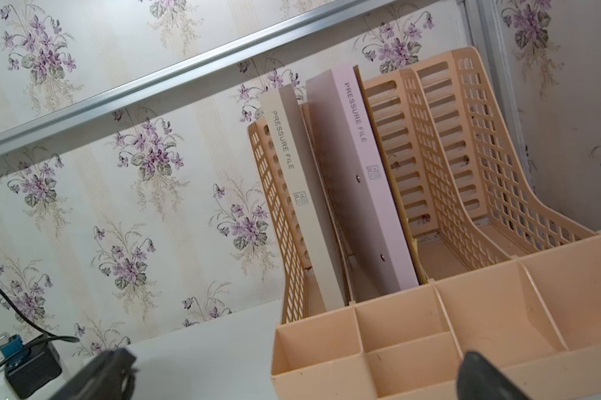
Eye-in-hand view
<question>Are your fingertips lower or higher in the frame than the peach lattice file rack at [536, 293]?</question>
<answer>In the frame, the fingertips appear lower than the peach lattice file rack at [536, 293].</answer>
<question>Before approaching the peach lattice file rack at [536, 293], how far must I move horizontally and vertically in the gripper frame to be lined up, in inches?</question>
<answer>In gripper coordinates, pointing the fingers straight at the peach lattice file rack at [536, 293] calls for a shift of 8.6 in to the right and 5.7 in down.</answer>
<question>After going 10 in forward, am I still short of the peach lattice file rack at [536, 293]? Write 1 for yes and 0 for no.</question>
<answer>0</answer>
